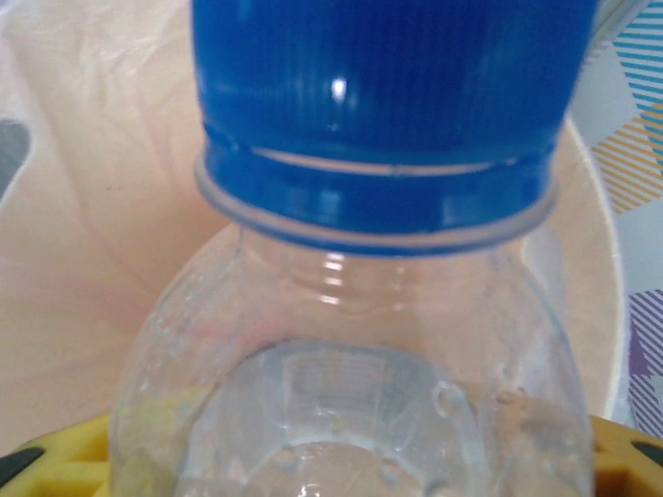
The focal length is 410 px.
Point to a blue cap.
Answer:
(383, 114)

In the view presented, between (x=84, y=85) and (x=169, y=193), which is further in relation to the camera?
(x=169, y=193)

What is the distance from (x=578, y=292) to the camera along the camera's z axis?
154 millimetres

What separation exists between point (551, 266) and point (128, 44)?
0.219 metres

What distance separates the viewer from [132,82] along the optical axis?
21.2 cm

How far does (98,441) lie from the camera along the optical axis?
0.223ft

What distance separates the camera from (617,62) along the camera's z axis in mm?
427

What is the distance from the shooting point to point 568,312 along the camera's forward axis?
15.7 cm

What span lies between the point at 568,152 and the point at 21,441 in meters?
0.258

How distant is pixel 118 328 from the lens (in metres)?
0.283

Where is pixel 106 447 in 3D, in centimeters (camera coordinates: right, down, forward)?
(-3.8, 3.4, 7.0)

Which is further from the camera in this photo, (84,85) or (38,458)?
(84,85)

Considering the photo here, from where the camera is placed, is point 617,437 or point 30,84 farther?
point 30,84

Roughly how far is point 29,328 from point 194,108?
6.03 inches

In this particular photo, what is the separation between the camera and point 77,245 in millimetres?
242

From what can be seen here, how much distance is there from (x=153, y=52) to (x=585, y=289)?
0.731ft

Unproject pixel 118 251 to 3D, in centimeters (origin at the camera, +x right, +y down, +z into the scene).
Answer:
(-14.6, 0.1, 28.4)

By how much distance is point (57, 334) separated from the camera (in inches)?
8.68
